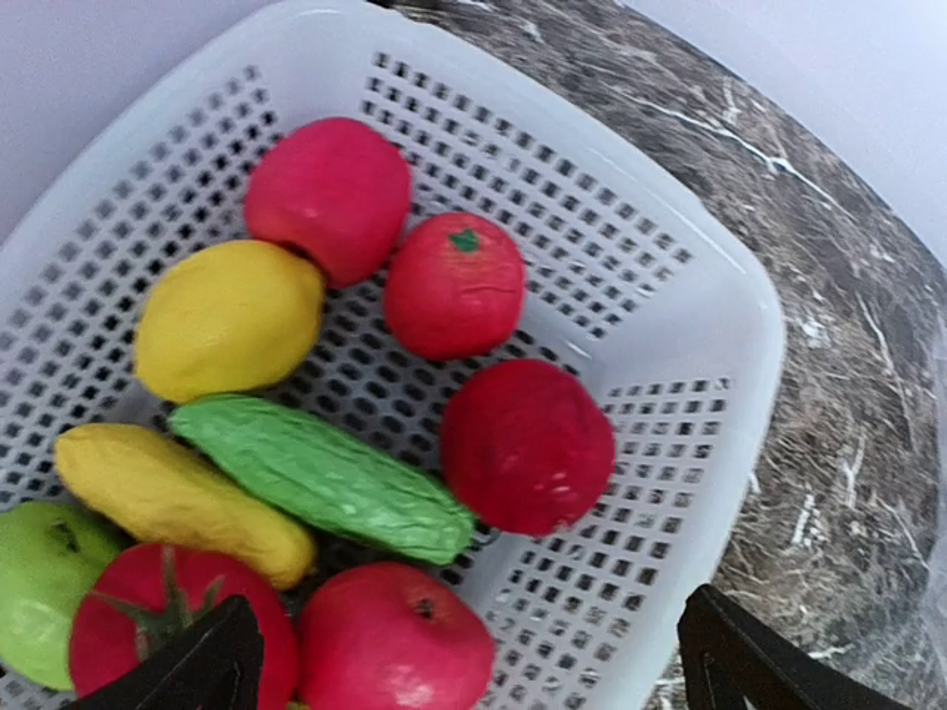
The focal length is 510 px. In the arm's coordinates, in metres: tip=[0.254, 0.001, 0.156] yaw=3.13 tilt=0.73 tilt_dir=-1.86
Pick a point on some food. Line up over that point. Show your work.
Food: at (136, 477)
Going straight down, the gripper lands at: (412, 567)
Gap right in the image: about -0.109 m
Gap up in the image: about 0.029 m
Image right, in the arm's axes = (cos(yaw), sin(yaw)) = (cos(3.13), sin(3.13)) = (-1.000, 0.012)
Image up, in the arm's axes = (-sin(yaw), cos(yaw)) = (-0.012, -1.000)
Move = gap right * image right + gap up * image up = -0.109 * (-1.000, 0.012) + 0.029 * (-0.012, -1.000) = (0.109, -0.030) m
Target = tip + move = (0.254, 0.001) + (0.109, -0.030) = (0.363, -0.029) m
Length of the move = sqrt(0.109^2 + (-0.030)^2) = 0.113 m
Lined up before moving (within 0.02 m)? 0.113 >= 0.02, so no
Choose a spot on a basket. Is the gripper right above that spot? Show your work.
Basket: at (648, 303)
Going straight down, the gripper lands at: (412, 567)
Gap right in the image: about 0.109 m
Gap up in the image: about 0.111 m
Image right, in the arm's axes = (cos(yaw), sin(yaw)) = (cos(3.13), sin(3.13)) = (-1.000, 0.012)
Image up, in the arm's axes = (-sin(yaw), cos(yaw)) = (-0.012, -1.000)
Move = gap right * image right + gap up * image up = 0.109 * (-1.000, 0.012) + 0.111 * (-0.012, -1.000) = (-0.110, -0.110) m
Target = tip + move = (0.254, 0.001) + (-0.110, -0.110) = (0.144, -0.109) m
Length of the move = sqrt((-0.110)^2 + (-0.110)^2) = 0.156 m
Lined up (within 0.02 m)? 0.156 >= 0.02, so no
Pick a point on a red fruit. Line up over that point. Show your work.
Red fruit: at (330, 191)
Going straight down, the gripper lands at: (412, 567)
Gap right in the image: about -0.038 m
Gap up in the image: about 0.141 m
Image right, in the arm's axes = (cos(yaw), sin(yaw)) = (cos(3.13), sin(3.13)) = (-1.000, 0.012)
Image up, in the arm's axes = (-sin(yaw), cos(yaw)) = (-0.012, -1.000)
Move = gap right * image right + gap up * image up = -0.038 * (-1.000, 0.012) + 0.141 * (-0.012, -1.000) = (0.036, -0.141) m
Target = tip + move = (0.254, 0.001) + (0.036, -0.141) = (0.290, -0.140) m
Length of the move = sqrt(0.036^2 + (-0.141)^2) = 0.146 m
Lined up before moving (within 0.02 m)? 0.146 >= 0.02, so no
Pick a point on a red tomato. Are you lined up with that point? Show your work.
Red tomato: at (104, 651)
Going straight down, the gripper lands at: (412, 567)
Gap right in the image: about -0.100 m
Gap up in the image: about -0.026 m
Image right, in the arm's axes = (cos(yaw), sin(yaw)) = (cos(3.13), sin(3.13)) = (-1.000, 0.012)
Image up, in the arm's axes = (-sin(yaw), cos(yaw)) = (-0.012, -1.000)
Move = gap right * image right + gap up * image up = -0.100 * (-1.000, 0.012) + (-0.026) * (-0.012, -1.000) = (0.100, 0.025) m
Target = tip + move = (0.254, 0.001) + (0.100, 0.025) = (0.354, 0.026) m
Length of the move = sqrt(0.100^2 + 0.025^2) = 0.103 m
Lined up (within 0.02 m)? 0.103 >= 0.02, so no
